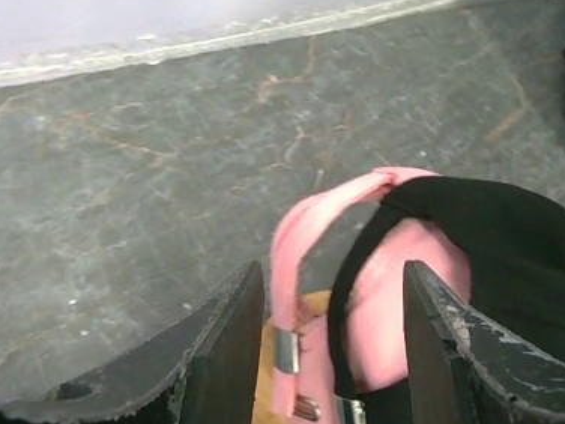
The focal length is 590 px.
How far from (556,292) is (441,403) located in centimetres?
15.1

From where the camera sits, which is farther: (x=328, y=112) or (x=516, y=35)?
(x=516, y=35)

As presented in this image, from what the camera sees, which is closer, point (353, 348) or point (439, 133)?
point (353, 348)

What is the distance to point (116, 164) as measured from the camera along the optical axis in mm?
487

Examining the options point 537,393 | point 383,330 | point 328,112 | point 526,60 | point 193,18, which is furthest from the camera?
point 526,60

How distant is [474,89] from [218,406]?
23.29 inches

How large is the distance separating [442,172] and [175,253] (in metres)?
0.27

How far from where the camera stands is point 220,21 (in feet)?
1.76

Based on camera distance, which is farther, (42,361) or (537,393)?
(42,361)

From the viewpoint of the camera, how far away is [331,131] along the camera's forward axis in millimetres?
549

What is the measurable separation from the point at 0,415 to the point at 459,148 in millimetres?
576

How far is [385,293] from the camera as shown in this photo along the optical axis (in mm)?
241

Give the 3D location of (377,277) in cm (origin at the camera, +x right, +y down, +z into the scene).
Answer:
(4.0, 2.7, 24.6)

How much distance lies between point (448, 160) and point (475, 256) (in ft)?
1.18

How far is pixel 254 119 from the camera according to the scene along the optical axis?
53.5 cm

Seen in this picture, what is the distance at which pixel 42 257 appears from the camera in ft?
1.45

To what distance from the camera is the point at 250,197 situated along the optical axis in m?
0.50

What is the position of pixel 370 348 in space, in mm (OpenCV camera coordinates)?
(36, 56, 239)

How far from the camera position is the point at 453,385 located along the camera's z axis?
7.8 cm

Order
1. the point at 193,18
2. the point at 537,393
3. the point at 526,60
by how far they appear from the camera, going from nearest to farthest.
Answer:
1. the point at 537,393
2. the point at 193,18
3. the point at 526,60

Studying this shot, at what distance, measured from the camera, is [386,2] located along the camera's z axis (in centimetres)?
62.4

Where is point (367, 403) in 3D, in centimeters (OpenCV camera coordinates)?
(3.5, 7.8, 23.9)

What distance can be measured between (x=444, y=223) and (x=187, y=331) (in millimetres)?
165
